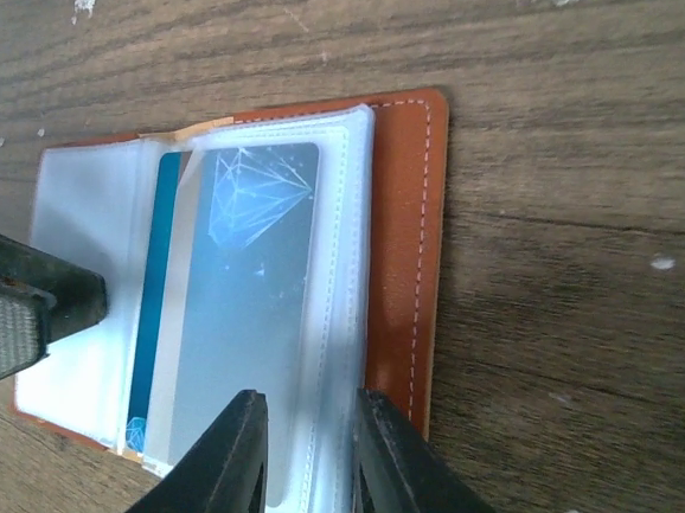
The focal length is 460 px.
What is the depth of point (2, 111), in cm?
21.3
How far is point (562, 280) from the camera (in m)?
0.090
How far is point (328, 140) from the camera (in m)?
0.108
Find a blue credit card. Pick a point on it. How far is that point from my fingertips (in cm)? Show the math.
Where the fingertips would meet: at (311, 419), depth ≈ 9.5 cm
Blue credit card: at (167, 181), depth ≈ 13.5 cm
Ahead = object depth - fingertip depth = 13.5 - 9.5 = 4.0 cm
Right of the fingertips ≈ -4.1 cm
Down from the fingertips ≈ -5.5 cm
Straight-line distance = sqrt(ahead^2 + right^2 + down^2) = sqrt(4.0^2 + (-4.1)^2 + (-5.5)^2) = 7.9 cm
